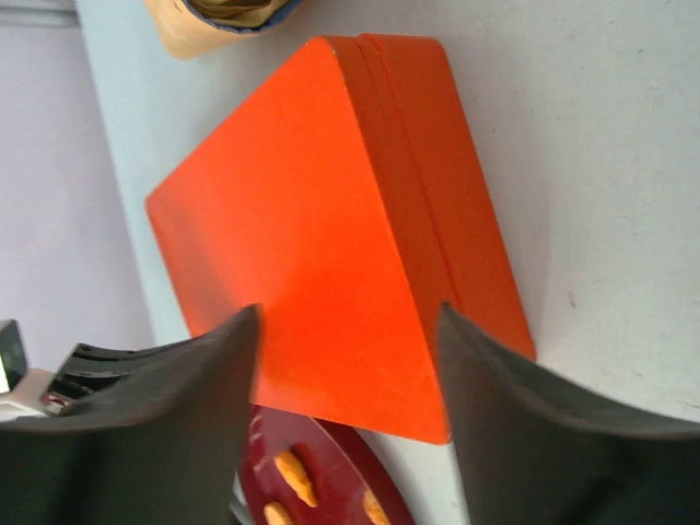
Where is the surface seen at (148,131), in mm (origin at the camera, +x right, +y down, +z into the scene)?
(-239, -155, 556)

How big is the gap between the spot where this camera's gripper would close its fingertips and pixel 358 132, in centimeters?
9.1

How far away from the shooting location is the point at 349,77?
202 millimetres

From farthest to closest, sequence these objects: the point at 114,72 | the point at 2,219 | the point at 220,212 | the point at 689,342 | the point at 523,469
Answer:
the point at 2,219, the point at 114,72, the point at 220,212, the point at 689,342, the point at 523,469

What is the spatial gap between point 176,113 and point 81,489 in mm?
496

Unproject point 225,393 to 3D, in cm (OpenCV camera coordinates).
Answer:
(-2.7, 2.8, 10.1)

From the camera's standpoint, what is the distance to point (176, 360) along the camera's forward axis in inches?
3.75

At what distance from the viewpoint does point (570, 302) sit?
0.774 feet

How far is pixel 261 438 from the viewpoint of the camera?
0.554m

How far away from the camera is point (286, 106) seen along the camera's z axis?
9.17 inches

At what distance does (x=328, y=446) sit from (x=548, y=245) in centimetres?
30.3

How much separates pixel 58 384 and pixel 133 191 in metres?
0.392

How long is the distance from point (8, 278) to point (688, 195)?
0.782m

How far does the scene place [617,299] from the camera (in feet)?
0.718

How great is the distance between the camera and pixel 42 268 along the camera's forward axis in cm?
68.8

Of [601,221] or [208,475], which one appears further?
[601,221]

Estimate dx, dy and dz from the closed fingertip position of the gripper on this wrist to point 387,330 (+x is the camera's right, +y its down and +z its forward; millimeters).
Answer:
(19, 16, 79)

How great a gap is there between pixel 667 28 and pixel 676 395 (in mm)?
155

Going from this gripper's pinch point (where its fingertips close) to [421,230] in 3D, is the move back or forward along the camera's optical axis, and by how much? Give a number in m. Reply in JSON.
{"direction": "forward", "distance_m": 0.068}

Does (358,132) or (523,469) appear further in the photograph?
(358,132)

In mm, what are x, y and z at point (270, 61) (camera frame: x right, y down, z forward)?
(-59, -150, 352)

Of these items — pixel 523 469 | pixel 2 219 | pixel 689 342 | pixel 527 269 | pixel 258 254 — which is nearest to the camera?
pixel 523 469

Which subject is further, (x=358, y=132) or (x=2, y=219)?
(x=2, y=219)

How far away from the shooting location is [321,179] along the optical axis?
0.231 metres

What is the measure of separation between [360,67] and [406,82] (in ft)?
0.088

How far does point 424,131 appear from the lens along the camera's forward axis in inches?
8.90

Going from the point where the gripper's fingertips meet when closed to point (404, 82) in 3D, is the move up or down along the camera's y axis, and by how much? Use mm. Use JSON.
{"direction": "up", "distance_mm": 102}
